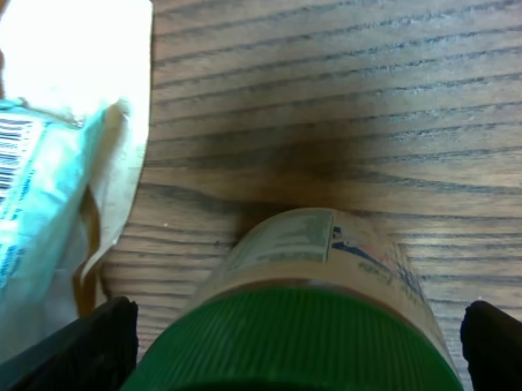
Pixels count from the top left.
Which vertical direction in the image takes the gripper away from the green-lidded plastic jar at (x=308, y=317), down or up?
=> down
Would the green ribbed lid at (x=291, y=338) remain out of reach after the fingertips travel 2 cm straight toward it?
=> Yes.
